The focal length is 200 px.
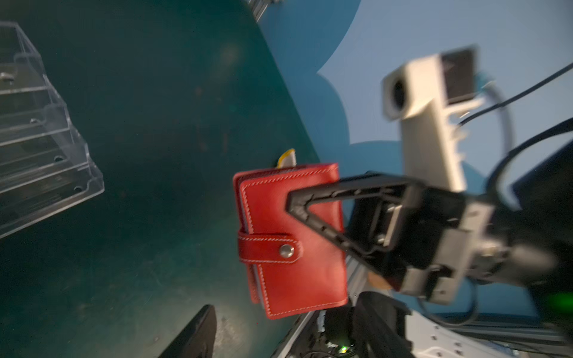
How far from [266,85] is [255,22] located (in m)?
0.19

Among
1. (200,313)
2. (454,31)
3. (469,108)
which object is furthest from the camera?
(454,31)

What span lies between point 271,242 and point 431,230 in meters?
0.11

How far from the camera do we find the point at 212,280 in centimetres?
28.0

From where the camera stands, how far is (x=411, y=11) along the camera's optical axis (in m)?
0.41

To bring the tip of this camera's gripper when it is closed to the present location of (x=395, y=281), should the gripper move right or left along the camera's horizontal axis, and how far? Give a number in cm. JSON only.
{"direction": "right", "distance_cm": 7.5}

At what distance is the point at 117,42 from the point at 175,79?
78 mm

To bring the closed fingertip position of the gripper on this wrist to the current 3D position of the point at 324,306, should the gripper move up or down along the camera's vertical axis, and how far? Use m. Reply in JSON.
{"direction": "down", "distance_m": 0.037}

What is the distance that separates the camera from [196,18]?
1.307 feet

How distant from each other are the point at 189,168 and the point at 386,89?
0.27 m

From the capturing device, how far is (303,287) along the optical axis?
0.520 ft

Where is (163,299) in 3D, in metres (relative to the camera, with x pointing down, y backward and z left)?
(0.121, -0.236, 0.141)

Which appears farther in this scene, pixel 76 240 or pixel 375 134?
pixel 375 134

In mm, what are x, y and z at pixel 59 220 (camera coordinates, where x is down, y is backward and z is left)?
(27, -197, 220)

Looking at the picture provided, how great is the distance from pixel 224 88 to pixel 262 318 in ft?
1.30

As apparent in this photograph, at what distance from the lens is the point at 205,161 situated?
1.063 ft

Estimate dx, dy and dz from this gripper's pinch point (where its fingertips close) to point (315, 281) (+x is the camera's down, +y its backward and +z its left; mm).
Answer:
(16, -62, -25)

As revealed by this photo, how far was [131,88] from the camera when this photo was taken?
277 mm

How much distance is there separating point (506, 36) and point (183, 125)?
1.892 ft

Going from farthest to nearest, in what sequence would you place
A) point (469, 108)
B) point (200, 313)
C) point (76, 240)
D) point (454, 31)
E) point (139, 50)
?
point (454, 31)
point (139, 50)
point (76, 240)
point (469, 108)
point (200, 313)

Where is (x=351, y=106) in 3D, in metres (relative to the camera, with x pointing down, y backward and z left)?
(-0.204, -0.522, -0.178)

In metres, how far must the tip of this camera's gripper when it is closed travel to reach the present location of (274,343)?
0.28

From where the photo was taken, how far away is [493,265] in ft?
0.51

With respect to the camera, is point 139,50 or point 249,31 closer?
point 139,50

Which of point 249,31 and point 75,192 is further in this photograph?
point 249,31

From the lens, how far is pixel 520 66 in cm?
35.7

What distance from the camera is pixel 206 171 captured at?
1.050 ft
